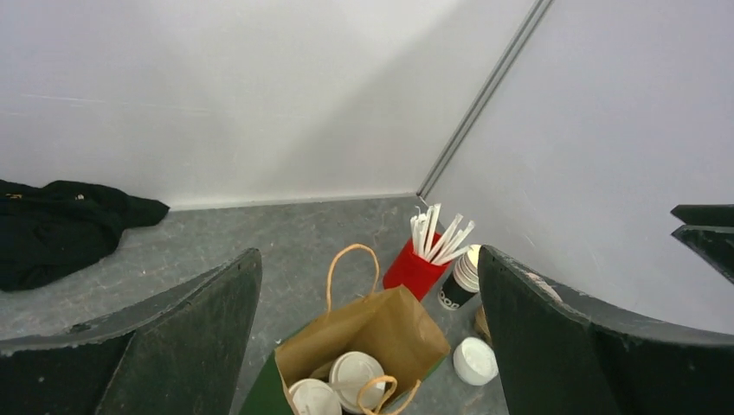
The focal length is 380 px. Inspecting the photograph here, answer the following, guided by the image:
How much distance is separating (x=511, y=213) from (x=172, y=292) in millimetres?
1008

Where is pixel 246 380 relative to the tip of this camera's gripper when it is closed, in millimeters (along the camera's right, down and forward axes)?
(-208, 267, 468)

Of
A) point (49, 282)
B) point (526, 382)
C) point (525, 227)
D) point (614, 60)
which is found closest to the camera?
point (526, 382)

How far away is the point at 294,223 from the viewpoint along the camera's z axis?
36.16 inches

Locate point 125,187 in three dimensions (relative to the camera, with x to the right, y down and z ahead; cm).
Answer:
(-49.7, -4.3, 74.5)

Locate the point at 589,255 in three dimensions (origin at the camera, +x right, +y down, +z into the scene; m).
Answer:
(0.497, 0.108, 0.856)

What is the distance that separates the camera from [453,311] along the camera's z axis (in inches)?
35.93

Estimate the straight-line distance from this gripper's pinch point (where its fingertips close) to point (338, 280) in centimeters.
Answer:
71.2

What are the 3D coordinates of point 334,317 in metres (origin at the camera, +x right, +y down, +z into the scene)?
(-0.049, 0.140, 0.480)

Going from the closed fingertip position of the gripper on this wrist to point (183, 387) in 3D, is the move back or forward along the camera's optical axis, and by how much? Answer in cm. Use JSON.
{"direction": "back", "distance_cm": 6.2}

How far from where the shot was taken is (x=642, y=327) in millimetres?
72

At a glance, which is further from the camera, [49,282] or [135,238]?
[135,238]

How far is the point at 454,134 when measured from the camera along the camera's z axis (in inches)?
44.25

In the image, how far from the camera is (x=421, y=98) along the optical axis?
3.159 ft

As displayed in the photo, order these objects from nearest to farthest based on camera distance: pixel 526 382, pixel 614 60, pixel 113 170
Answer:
pixel 526 382 < pixel 113 170 < pixel 614 60

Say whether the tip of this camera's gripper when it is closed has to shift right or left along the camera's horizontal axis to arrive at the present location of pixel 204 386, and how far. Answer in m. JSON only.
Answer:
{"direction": "left", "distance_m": 0.042}

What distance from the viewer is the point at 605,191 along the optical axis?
2.689 feet

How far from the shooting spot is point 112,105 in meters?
0.630

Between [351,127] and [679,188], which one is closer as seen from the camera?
[679,188]

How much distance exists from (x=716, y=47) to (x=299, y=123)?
80.1 cm

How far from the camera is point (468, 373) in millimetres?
761

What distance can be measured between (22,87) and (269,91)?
37.4 cm

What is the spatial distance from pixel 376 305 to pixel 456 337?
398 millimetres

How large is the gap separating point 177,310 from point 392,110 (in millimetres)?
902

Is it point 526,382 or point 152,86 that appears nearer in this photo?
point 526,382

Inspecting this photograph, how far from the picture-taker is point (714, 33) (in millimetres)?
664

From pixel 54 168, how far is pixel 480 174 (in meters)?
0.972
